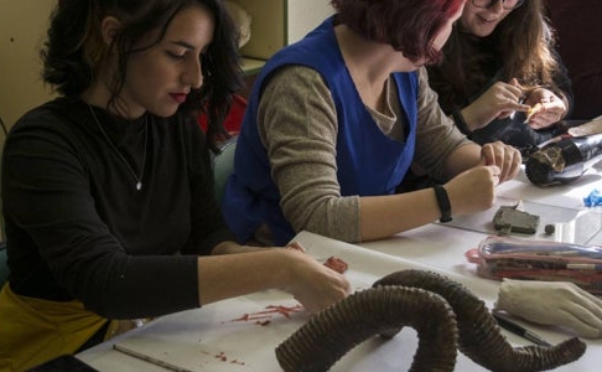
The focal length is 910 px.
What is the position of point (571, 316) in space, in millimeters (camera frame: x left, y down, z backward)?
(-362, 175, -1214)

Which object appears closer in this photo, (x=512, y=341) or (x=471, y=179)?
(x=512, y=341)

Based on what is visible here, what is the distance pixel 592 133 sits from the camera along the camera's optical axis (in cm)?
206

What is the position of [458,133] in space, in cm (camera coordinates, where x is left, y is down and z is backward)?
(-34, -11, -195)

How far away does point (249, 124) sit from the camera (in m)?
1.69

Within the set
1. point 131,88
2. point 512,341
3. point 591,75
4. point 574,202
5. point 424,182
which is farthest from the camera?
point 591,75

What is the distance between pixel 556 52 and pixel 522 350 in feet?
5.20

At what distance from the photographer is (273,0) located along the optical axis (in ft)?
10.1

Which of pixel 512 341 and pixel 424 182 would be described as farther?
pixel 424 182

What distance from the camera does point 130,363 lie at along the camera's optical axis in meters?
1.15

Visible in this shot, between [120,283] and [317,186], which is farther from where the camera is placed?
[317,186]

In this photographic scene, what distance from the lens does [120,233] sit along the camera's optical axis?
146 centimetres

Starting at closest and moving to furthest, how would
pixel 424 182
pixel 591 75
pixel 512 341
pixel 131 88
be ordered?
pixel 512 341, pixel 131 88, pixel 424 182, pixel 591 75

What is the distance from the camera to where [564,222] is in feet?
5.28

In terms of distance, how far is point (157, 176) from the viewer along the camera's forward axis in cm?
153

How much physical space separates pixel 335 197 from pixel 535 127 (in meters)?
0.89

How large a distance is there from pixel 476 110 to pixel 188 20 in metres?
0.90

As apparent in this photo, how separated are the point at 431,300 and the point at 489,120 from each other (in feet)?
3.70

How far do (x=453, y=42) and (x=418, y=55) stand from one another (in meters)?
0.45

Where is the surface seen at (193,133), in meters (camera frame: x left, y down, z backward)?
(0.19, -0.09, -1.62)

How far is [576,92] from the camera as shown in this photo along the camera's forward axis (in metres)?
2.55

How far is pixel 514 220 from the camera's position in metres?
1.59

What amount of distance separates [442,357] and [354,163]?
71 cm
